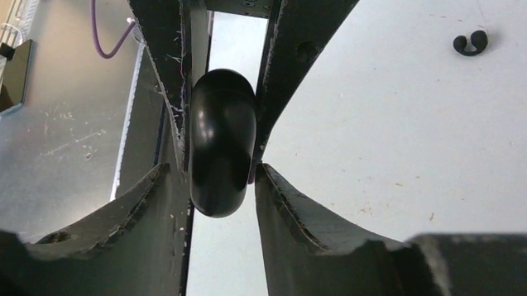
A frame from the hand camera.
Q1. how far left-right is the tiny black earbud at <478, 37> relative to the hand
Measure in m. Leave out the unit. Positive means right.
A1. +0.25

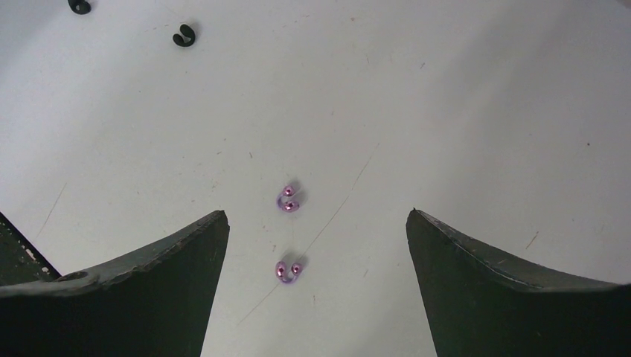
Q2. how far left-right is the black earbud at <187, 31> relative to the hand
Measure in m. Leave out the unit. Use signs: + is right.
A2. -0.16

